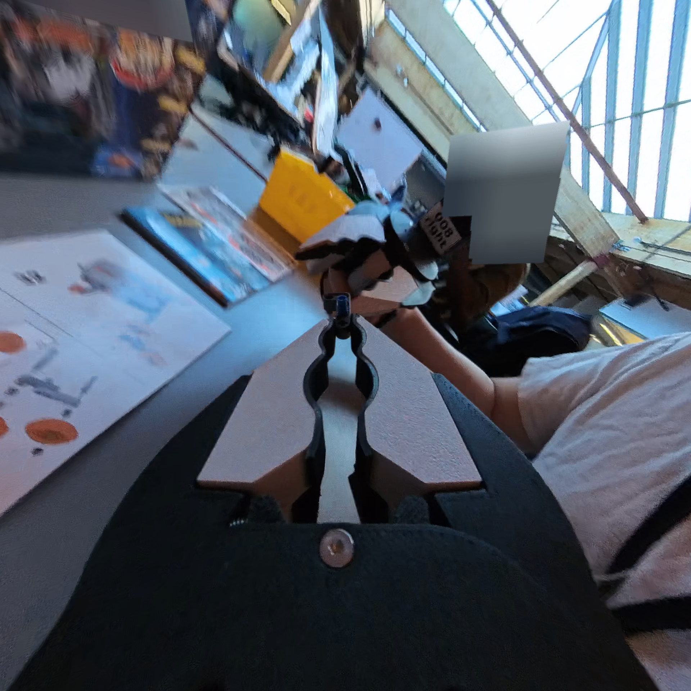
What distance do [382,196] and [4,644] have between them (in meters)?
1.928

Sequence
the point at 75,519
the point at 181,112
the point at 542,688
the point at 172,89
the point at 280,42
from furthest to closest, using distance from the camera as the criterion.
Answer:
1. the point at 280,42
2. the point at 181,112
3. the point at 172,89
4. the point at 75,519
5. the point at 542,688

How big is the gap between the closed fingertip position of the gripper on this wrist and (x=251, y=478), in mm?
100

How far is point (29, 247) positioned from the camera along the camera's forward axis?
184 millimetres

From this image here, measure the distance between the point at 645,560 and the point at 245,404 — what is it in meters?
0.289

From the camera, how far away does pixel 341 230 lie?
201mm

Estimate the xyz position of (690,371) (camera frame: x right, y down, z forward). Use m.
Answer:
(0.309, 0.023, 0.259)

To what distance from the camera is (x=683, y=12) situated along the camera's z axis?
366.0 cm

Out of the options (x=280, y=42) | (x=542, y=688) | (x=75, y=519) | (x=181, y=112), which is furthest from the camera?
(x=280, y=42)

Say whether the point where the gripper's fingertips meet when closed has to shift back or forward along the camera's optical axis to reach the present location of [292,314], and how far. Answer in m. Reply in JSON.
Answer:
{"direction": "forward", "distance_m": 0.209}

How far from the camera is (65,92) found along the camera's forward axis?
201 mm

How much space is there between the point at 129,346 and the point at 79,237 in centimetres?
10.5

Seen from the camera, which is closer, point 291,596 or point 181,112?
point 291,596

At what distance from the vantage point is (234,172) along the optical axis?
0.580m

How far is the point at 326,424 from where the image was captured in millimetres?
266

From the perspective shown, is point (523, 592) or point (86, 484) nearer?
point (523, 592)

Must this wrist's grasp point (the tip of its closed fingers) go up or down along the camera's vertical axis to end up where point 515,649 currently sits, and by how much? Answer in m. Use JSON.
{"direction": "down", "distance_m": 0.056}

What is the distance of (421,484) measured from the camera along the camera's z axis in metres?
0.064

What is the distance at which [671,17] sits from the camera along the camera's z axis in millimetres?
3789

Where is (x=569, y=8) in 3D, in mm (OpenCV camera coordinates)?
(3462, -5212, 4488)

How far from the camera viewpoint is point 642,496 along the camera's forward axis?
222 mm

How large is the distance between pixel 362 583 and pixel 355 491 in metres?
0.205

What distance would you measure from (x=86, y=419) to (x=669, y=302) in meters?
7.495

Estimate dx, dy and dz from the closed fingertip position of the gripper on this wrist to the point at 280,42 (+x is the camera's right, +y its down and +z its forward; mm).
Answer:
(-1061, -4909, 4560)

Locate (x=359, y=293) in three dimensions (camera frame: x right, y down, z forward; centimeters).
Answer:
(0.9, -3.4, 18.9)

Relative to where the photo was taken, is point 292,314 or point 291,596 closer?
point 291,596

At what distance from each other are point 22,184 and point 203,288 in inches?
5.37
